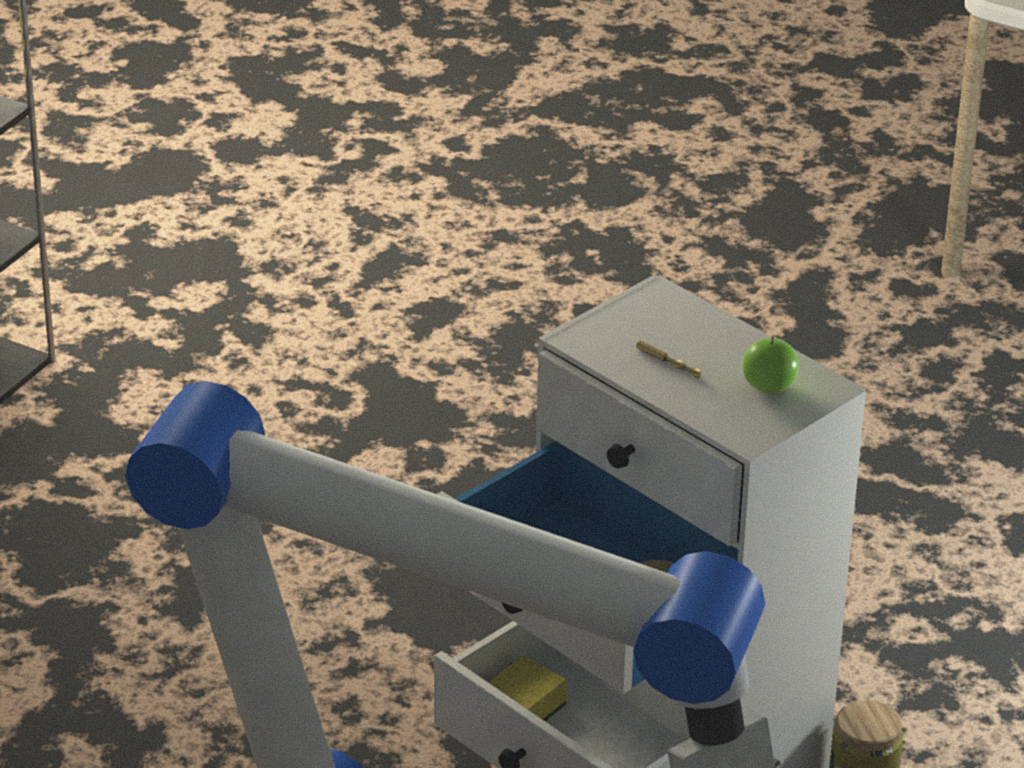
3D distance between the jar @ (866, 736) and the spot at pixel (53, 175): 181 cm
depth at the spot at pixel (852, 564): 409 cm
the spot at pixel (527, 706) camera depth: 361 cm
sensor-to-jar @ (866, 736) distance: 361 cm
